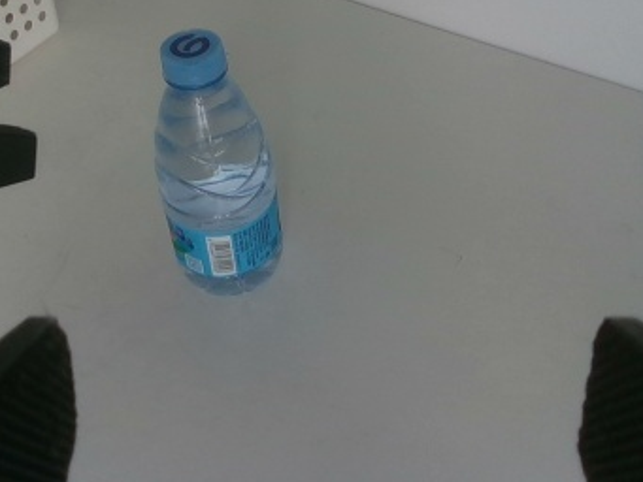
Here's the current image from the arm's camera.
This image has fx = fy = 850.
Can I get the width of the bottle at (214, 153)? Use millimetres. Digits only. 59
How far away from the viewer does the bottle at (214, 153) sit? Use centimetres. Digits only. 42.7
